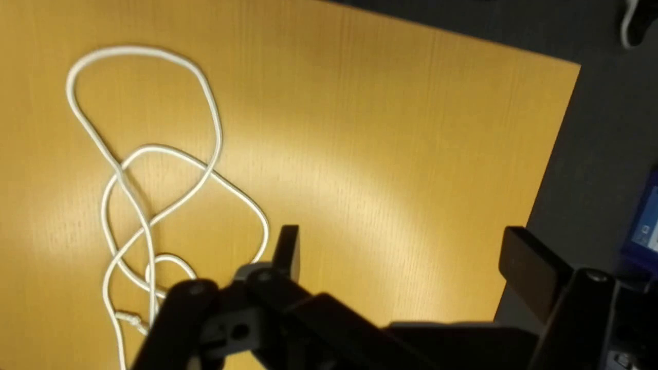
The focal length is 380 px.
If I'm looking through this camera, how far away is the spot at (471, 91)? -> 41.7 cm.
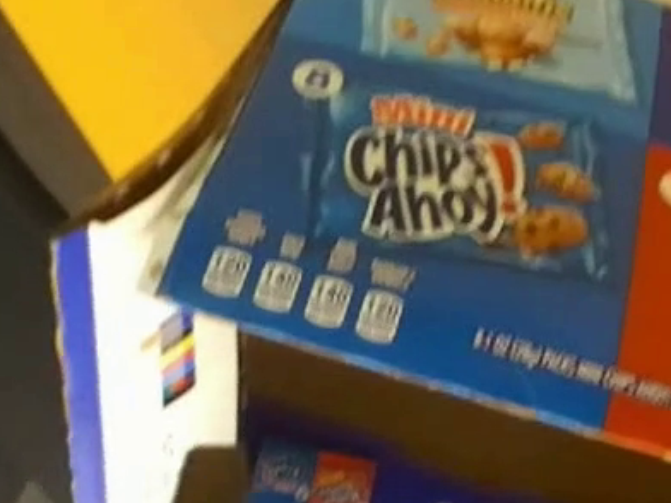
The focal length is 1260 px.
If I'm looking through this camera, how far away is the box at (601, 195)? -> 37.9 cm.
